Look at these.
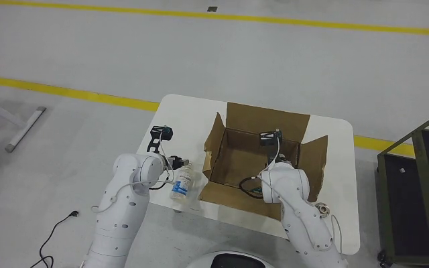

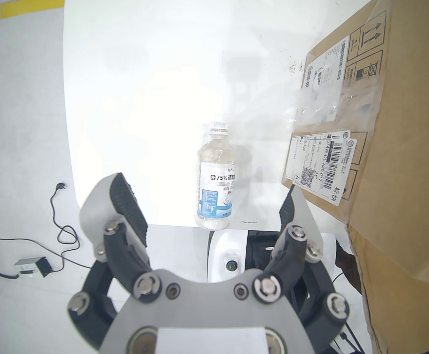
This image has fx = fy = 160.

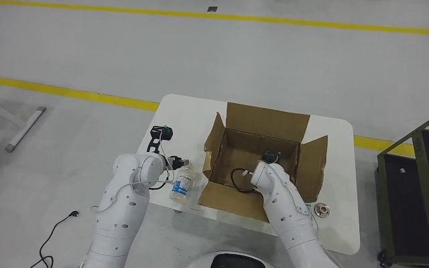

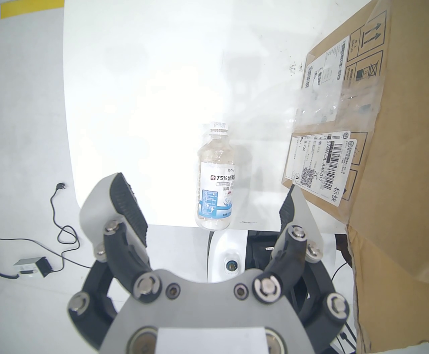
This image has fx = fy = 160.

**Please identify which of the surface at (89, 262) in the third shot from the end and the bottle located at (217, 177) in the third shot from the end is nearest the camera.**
bottle located at (217, 177) in the third shot from the end

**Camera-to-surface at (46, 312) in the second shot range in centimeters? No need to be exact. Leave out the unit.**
116

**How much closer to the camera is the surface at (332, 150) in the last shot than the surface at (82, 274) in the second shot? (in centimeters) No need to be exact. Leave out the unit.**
88

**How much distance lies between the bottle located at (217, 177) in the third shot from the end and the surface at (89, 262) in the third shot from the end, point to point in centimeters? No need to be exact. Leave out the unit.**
128

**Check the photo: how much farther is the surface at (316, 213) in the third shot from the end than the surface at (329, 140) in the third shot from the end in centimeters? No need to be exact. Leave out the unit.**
13

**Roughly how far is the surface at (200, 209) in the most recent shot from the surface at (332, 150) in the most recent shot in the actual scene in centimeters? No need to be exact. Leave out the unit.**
20

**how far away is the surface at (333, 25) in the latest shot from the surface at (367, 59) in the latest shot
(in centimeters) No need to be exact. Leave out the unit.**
20

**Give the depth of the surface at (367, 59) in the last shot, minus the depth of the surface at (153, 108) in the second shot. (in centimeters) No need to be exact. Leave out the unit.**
-15

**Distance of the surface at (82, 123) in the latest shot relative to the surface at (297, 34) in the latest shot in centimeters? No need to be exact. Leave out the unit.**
41

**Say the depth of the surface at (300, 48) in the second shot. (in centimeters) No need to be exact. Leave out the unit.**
26

